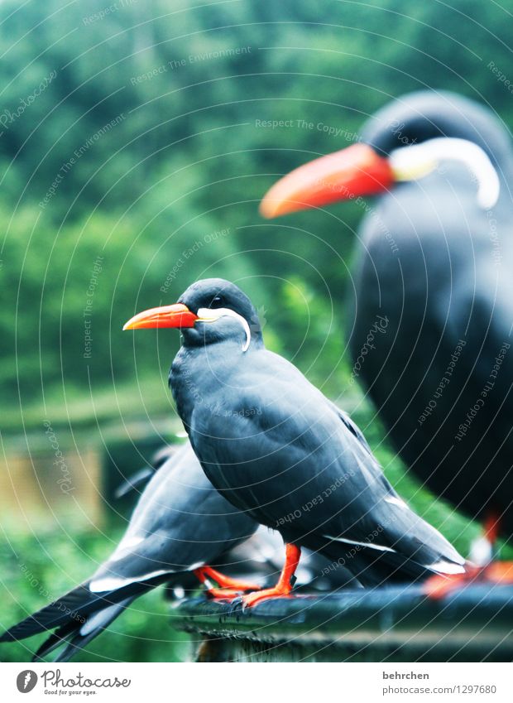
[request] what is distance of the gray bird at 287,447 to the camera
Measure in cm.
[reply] Approximately 76.3 cm.
